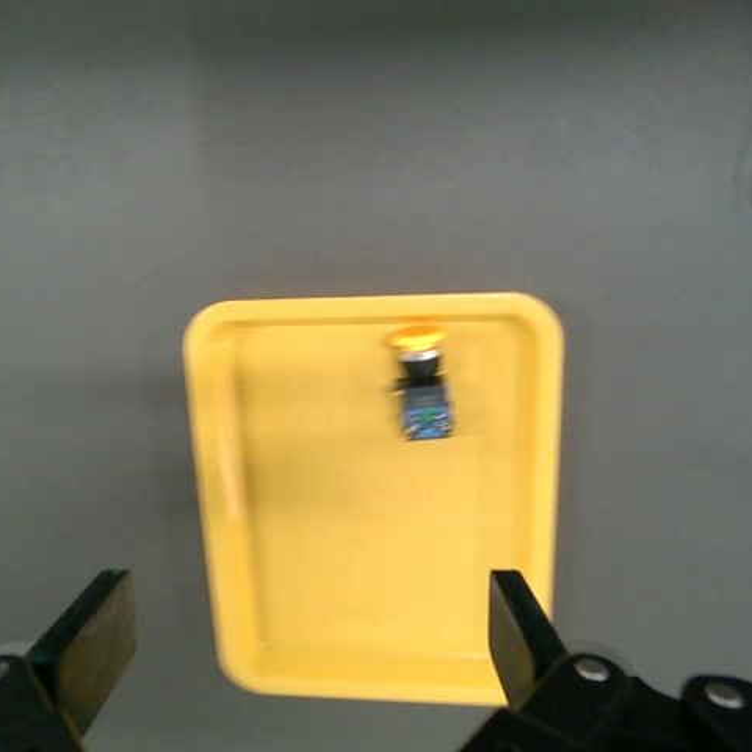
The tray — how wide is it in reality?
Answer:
10.7 inches.
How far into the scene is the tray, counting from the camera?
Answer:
19.9 inches.
